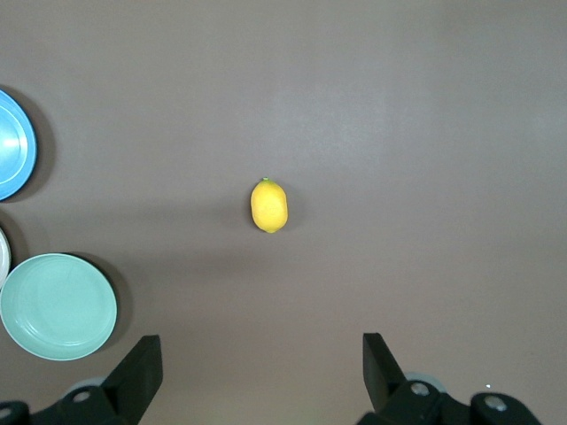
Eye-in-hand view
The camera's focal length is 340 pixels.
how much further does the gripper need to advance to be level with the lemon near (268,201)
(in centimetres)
Roughly 39.3 cm ahead of the tips.
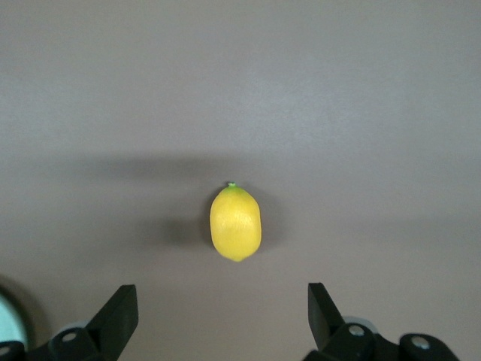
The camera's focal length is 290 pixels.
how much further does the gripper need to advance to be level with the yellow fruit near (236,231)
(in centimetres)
Roughly 15.1 cm ahead of the tips.
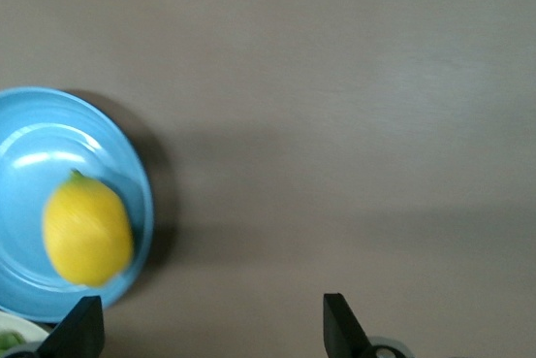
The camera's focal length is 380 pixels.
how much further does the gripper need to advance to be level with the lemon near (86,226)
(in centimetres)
Roughly 11.7 cm ahead of the tips.
